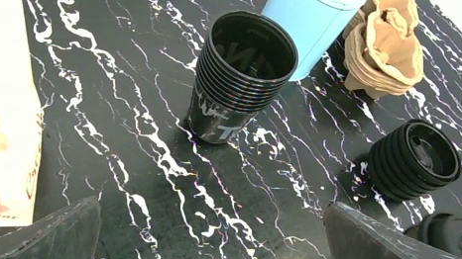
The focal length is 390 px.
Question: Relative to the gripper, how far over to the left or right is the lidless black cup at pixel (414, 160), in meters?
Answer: 0.228 meters to the right

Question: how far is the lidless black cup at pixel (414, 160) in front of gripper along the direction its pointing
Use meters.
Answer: Approximately 0.211 meters

